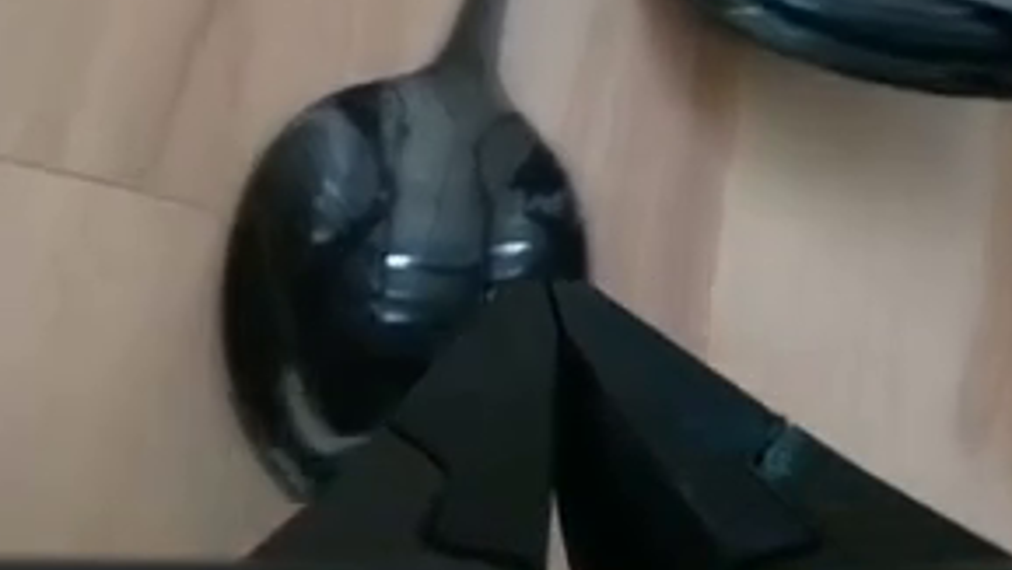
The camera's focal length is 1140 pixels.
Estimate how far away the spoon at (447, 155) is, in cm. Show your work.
Real size ≈ 3.4 cm
Endpoints: (355, 87), (586, 257)
Size in the image = √((586 − 355)² + (257 − 87)²) = 287 px
Distance from the camera = focal length × real size ÷ size in the image = 1140 × 3.4 ÷ 287 = 13.5 cm
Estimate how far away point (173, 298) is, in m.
0.136
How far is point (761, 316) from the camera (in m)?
0.144
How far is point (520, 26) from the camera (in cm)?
15.7
